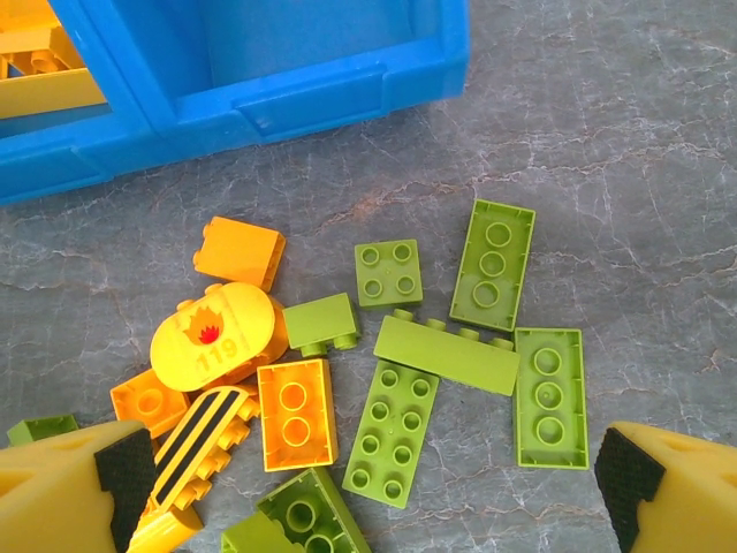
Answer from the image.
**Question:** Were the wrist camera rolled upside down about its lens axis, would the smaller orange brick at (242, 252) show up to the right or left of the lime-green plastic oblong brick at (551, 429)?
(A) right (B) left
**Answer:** A

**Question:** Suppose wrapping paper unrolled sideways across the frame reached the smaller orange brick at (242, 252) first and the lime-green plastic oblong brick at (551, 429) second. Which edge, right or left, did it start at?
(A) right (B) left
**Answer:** B

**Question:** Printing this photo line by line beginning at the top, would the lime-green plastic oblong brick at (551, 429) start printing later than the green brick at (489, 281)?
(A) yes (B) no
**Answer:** A

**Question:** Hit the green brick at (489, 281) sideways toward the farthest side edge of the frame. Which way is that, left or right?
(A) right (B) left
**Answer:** B

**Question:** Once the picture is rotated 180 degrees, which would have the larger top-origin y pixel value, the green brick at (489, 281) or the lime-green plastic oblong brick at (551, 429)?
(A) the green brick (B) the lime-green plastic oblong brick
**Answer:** A

